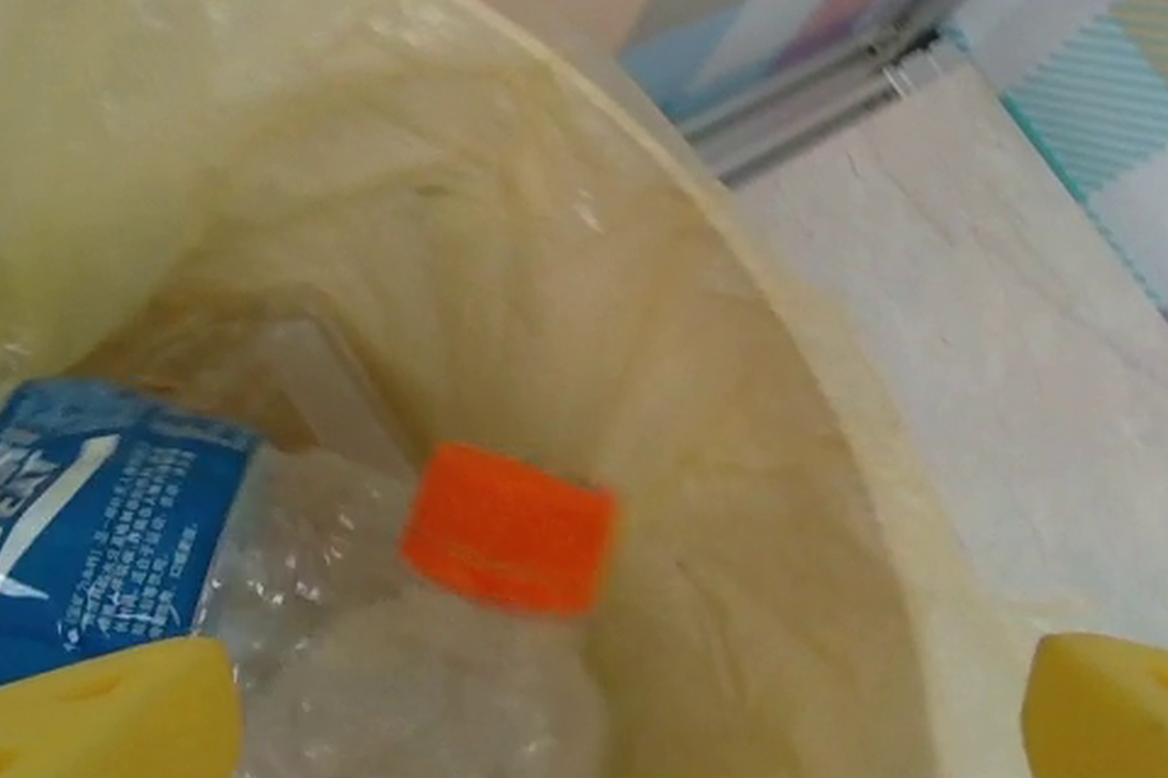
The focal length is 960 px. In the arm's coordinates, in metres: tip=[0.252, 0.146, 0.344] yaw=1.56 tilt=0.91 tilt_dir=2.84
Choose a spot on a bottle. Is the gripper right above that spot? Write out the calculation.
Bottle: at (69, 518)
Where the gripper would land: (337, 726)
Error right in the picture ≈ -0.067 m
Error up in the picture ≈ 0.029 m
Picture right, in the arm's axes = (cos(yaw), sin(yaw)) = (cos(1.56), sin(1.56)) = (0.011, 1.000)
Picture up, in the arm's axes = (-sin(yaw), cos(yaw)) = (-1.000, 0.011)
Move = error right · picture right + error up · picture up = -0.067 · (0.011, 1.000) + 0.029 · (-1.000, 0.011) = (-0.030, -0.067) m
Target = tip + move = (0.252, 0.146) + (-0.030, -0.067) = (0.222, 0.079) m
Distance to move = √((-0.030)² + (-0.067)²) = 0.073 m
Lined up (within 0.02 m)? 0.073 ≥ 0.02, so no
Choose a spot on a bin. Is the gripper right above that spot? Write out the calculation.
Bin: at (157, 101)
Where the gripper would land: (337, 726)
Error right in the picture ≈ -0.064 m
Error up in the picture ≈ 0.102 m
Picture right, in the arm's axes = (cos(yaw), sin(yaw)) = (cos(1.56), sin(1.56)) = (0.011, 1.000)
Picture up, in the arm's axes = (-sin(yaw), cos(yaw)) = (-1.000, 0.011)
Move = error right · picture right + error up · picture up = -0.064 · (0.011, 1.000) + 0.102 · (-1.000, 0.011) = (-0.103, -0.063) m
Target = tip + move = (0.252, 0.146) + (-0.103, -0.063) = (0.149, 0.083) m
Distance to move = √((-0.103)² + (-0.063)²) = 0.121 m
Lined up (within 0.02 m)? 0.121 ≥ 0.02, so no
